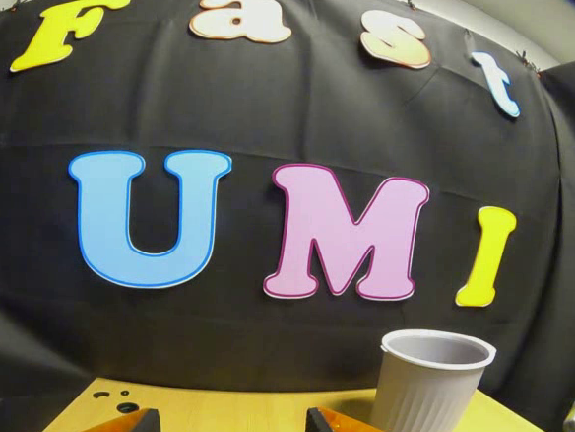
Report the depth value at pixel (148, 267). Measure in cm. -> ~54.7 centimetres
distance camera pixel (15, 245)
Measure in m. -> ~0.479 metres
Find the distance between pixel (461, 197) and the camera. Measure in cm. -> ~67.5 centimetres
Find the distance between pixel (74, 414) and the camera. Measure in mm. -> ~427 millimetres
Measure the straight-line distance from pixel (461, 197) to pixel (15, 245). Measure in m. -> ~1.007 metres
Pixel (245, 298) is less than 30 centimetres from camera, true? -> No
